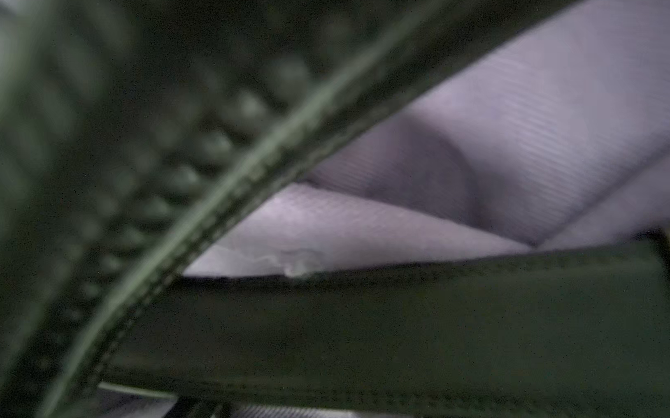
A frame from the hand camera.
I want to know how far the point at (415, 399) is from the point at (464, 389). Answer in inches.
0.4 inches.
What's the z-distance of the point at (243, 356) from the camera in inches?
2.9 inches.
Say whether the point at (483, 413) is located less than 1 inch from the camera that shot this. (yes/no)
No.
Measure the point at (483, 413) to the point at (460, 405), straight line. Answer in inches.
0.2 inches.
